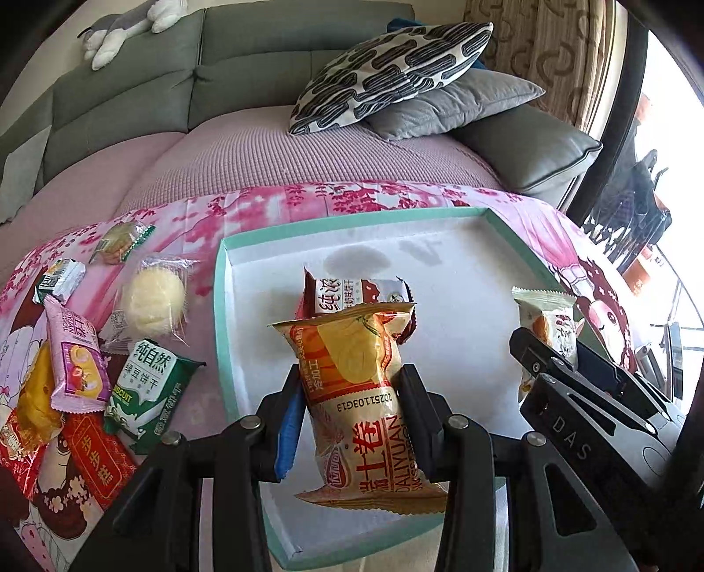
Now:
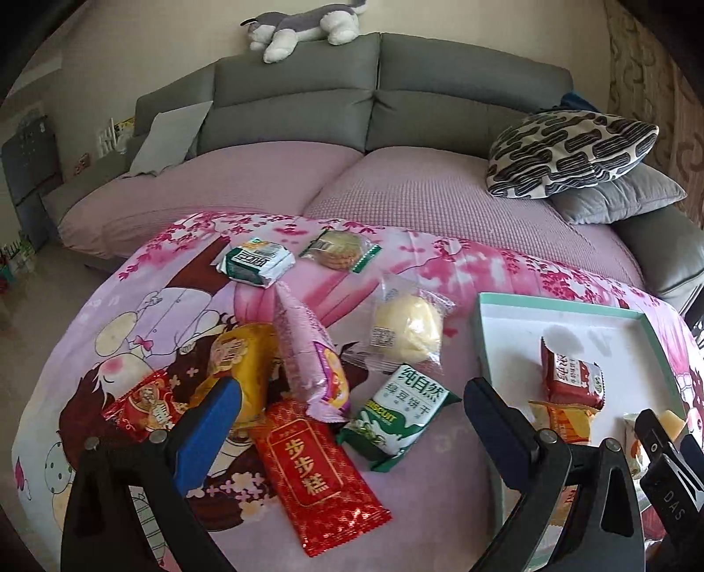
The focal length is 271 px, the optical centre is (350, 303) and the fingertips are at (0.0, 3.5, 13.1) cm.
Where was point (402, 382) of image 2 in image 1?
[136, 359]
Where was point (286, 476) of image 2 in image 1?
[89, 472]
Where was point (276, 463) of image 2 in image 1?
[81, 462]
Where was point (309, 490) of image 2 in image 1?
[104, 482]
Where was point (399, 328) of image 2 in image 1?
[127, 305]
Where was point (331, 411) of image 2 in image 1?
[88, 402]
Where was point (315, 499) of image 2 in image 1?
[109, 489]
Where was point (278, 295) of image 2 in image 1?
[46, 310]
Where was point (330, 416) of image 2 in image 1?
[87, 406]
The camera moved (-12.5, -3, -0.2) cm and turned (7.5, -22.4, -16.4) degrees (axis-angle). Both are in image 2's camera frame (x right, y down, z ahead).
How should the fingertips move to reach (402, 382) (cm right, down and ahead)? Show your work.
Same point in image 1: (136, 359)
Lens distortion: too large to triangulate
Estimated depth ≈ 17.9 cm
Right of the camera ≈ 3.6 cm
Down from the camera ≈ 5.5 cm
Offset = (right, down, depth) - fingertips = (3.6, 5.5, 17.9) - (0.0, 3.5, 13.1) = (3.6, 2.0, 4.8) cm
Between the fingers? no
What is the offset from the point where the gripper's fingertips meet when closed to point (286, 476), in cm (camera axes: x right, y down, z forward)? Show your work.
Same point in image 1: (89, 472)
Lens distortion: too large to triangulate
Estimated depth ≈ 14.7 cm
Right of the camera ≈ -4.2 cm
Down from the camera ≈ 11.3 cm
Offset = (right, down, depth) - fingertips = (-4.2, 11.3, 14.7) - (0.0, 3.5, 13.1) = (-4.2, 7.8, 1.6) cm
Between the fingers? no
